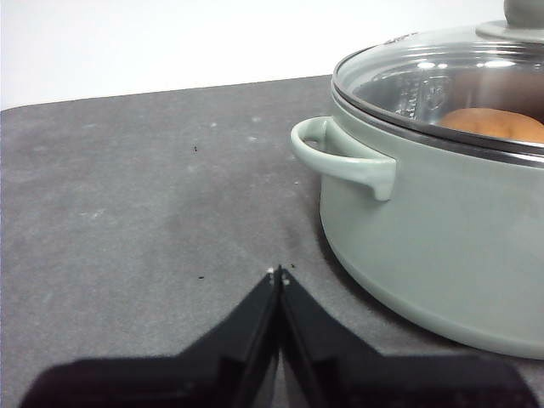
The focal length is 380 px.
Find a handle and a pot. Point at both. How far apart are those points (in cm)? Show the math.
Handle: at (372, 169), depth ≈ 20.7 cm
Pot: at (431, 207), depth ≈ 20.1 cm
Offset in the image plane ≈ 3.5 cm
Depth offset = 20.7 - 20.1 = 0.6 cm
Total distance = sqrt(offset in the image plane^2 + depth offset^2) = sqrt(3.5^2 + 0.6^2) = 3.6 cm
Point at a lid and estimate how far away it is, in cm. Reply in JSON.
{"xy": [495, 108], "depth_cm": 31.5}
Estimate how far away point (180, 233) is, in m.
0.357
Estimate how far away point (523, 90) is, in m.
0.309
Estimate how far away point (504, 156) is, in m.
0.171
